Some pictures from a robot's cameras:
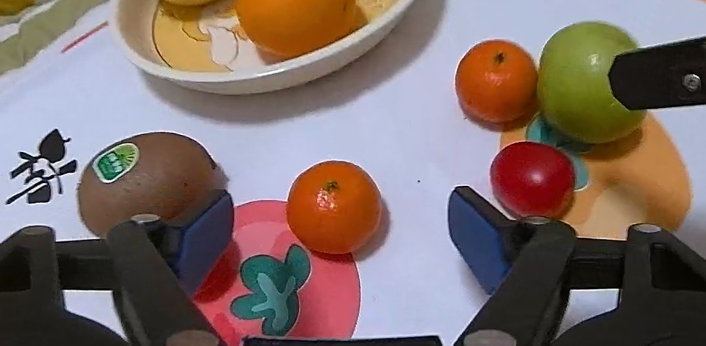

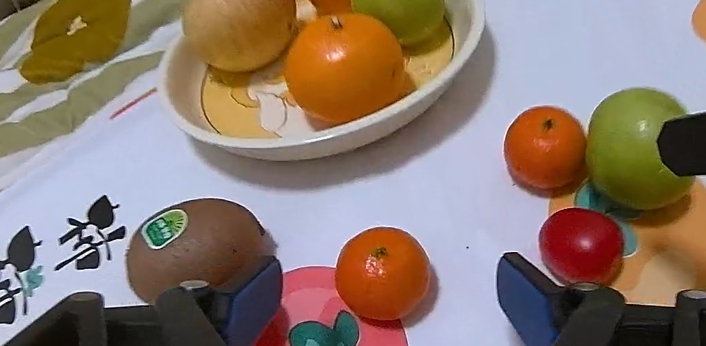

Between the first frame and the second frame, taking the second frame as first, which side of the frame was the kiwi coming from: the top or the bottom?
The bottom.
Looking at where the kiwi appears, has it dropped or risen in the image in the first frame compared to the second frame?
Risen.
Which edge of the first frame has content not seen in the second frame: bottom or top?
Bottom.
